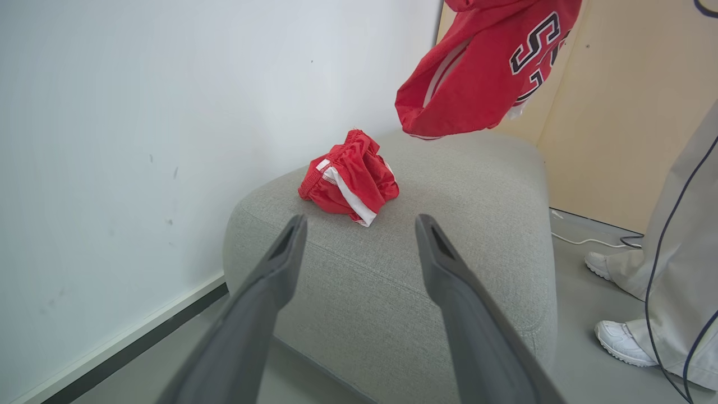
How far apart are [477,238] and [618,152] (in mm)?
1286

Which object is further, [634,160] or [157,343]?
[634,160]

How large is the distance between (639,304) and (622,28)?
1.07m

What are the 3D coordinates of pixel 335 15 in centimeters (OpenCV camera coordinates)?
(-6.7, -52.8, 69.7)

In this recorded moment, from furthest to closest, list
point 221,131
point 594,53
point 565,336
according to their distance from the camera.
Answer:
point 594,53 > point 565,336 > point 221,131

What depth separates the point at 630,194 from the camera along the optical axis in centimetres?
121.2

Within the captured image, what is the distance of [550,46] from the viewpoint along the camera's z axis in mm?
263

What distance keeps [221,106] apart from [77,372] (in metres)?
0.54

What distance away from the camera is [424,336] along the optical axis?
0.34m

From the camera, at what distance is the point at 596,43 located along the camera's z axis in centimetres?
105.9

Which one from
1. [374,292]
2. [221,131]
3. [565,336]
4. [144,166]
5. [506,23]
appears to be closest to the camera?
[506,23]

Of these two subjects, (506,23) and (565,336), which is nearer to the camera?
(506,23)

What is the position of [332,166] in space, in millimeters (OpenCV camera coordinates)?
(-41, -70, 391)

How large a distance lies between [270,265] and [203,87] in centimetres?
53.6

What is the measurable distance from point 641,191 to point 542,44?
1.45 metres

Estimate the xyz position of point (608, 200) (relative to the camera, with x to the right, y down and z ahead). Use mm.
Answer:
(1202, -73, 1265)

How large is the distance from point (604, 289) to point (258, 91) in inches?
48.25

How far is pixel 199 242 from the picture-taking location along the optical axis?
0.58 metres

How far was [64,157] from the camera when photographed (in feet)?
1.14

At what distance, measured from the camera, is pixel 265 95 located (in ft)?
1.98

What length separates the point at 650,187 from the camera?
3.819 feet

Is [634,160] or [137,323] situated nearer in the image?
[137,323]

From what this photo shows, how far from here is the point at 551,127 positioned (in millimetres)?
1253
